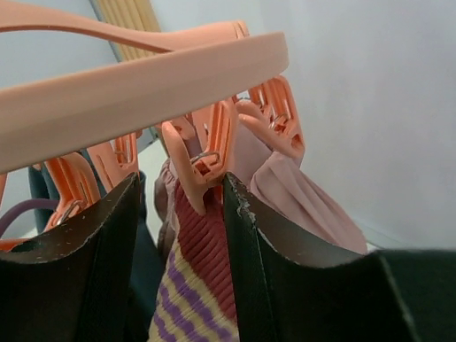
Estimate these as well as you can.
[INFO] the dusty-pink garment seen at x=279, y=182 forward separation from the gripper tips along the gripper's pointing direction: 3 inches
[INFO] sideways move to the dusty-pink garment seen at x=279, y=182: right: 3 inches
